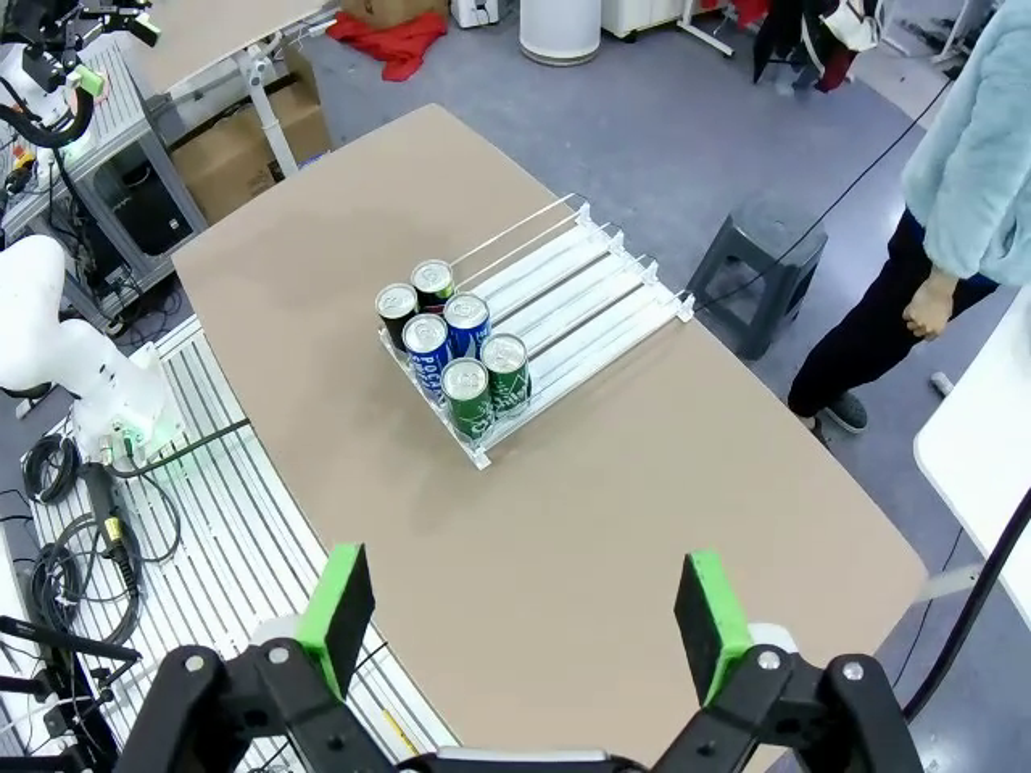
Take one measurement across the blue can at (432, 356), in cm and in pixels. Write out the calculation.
True span ~ 4.8 cm
Opposite edges: (409, 360), (450, 354)
Span in the image = sqrt((450 - 409)**2 + (360 - 354)**2) = 41 px
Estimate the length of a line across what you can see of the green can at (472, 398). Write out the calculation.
True span ~ 4.7 cm
Opposite edges: (447, 402), (490, 396)
Span in the image = sqrt((490 - 447)**2 + (402 - 396)**2) = 43 px
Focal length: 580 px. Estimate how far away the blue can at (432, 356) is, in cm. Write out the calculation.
Depth = focal length * true span / span in the image = 580 * 4.8 / 41 = 67.9 cm
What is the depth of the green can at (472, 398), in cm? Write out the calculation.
Depth = focal length * true span / span in the image = 580 * 4.7 / 43 = 63.4 cm
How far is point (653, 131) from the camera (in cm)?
221.5
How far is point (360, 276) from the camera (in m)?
0.863
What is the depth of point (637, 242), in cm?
196.5
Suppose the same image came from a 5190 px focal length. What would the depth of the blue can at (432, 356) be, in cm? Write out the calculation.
Depth = focal length * true span / span in the image = 5190 * 4.8 / 41 = 607.6 cm
